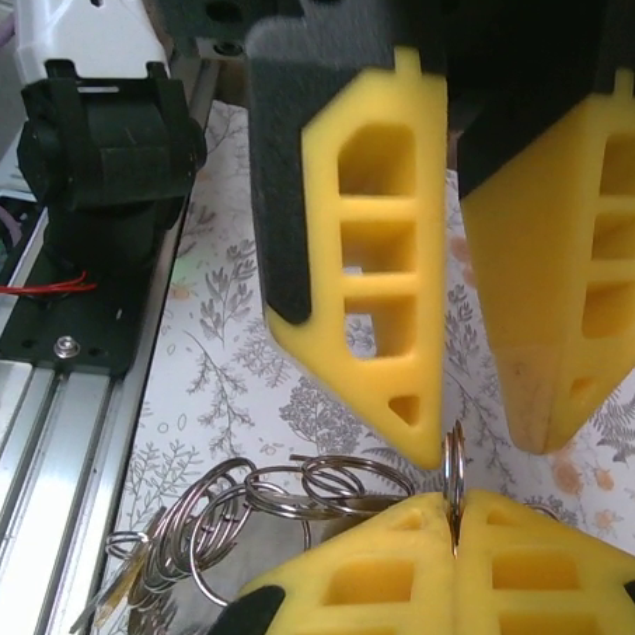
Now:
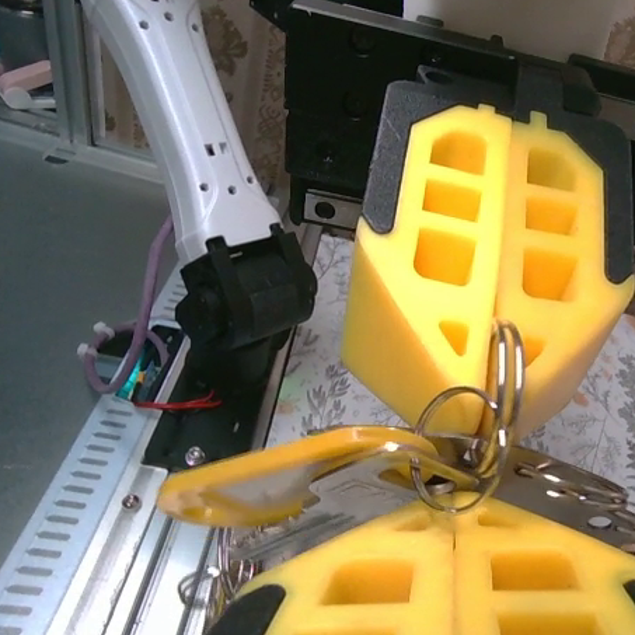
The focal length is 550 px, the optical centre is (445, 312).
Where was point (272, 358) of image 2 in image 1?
[159, 238]
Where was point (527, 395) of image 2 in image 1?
moved
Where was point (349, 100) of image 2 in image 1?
moved
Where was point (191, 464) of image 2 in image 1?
[63, 357]
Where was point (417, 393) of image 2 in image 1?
moved
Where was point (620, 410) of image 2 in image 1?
hidden
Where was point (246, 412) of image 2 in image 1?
[130, 297]
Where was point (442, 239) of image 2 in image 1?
moved
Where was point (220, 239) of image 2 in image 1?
[68, 64]
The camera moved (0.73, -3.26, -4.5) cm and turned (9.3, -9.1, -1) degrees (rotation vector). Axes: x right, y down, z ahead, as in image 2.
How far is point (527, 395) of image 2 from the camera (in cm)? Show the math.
Same point in image 1: it moved, so can't triangulate
Estimated depth ≈ 8.6 cm
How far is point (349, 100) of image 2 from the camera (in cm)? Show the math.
Same point in image 1: it moved, so can't triangulate
Estimated depth ≈ 13.0 cm
